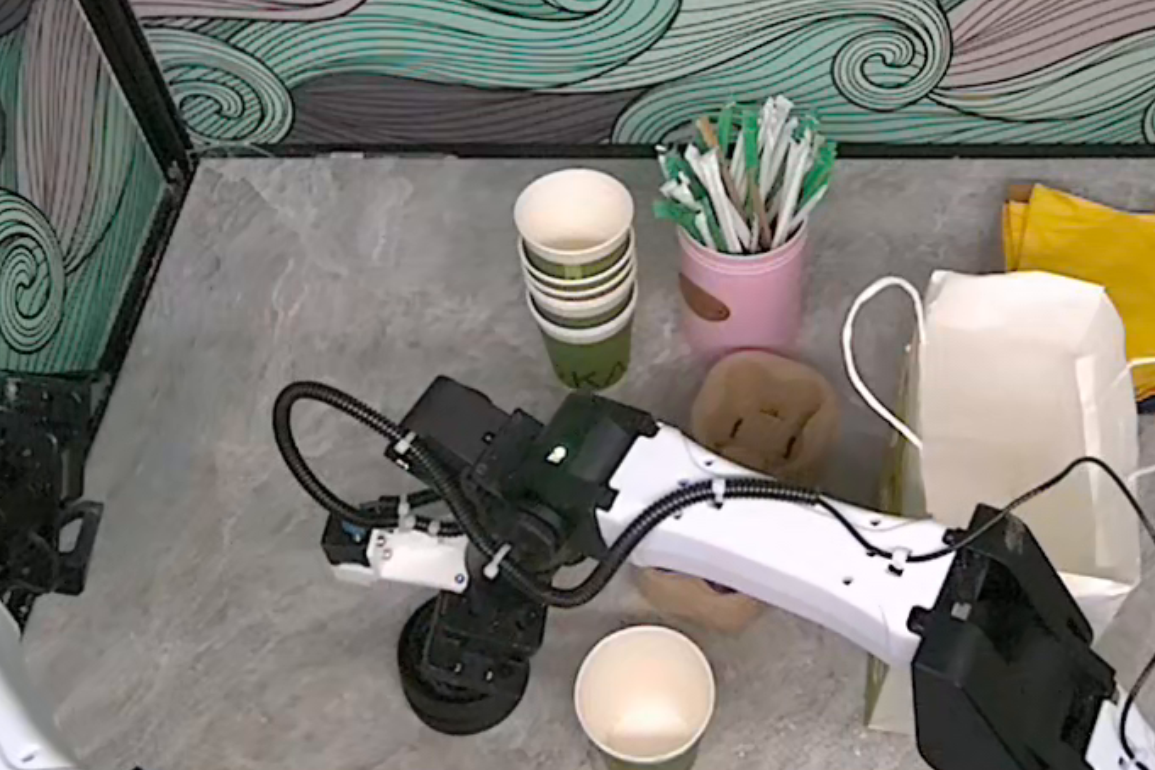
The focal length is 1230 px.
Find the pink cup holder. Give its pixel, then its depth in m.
(730, 299), 0.994 m
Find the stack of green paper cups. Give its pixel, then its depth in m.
(575, 231), 0.965 m
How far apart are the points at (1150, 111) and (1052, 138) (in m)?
0.101
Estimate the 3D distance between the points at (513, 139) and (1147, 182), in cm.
63.1
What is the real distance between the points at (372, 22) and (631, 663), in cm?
65.8
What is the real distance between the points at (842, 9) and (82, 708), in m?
0.844
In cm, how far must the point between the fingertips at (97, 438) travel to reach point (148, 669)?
21.1
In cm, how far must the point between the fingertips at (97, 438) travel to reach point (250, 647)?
21.3
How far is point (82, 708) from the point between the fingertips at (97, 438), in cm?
22.7
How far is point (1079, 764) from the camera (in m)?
0.597
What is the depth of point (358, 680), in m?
0.896
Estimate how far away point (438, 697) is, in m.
0.833
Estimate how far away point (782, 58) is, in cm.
120.2
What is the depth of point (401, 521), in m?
0.759
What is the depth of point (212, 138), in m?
1.271
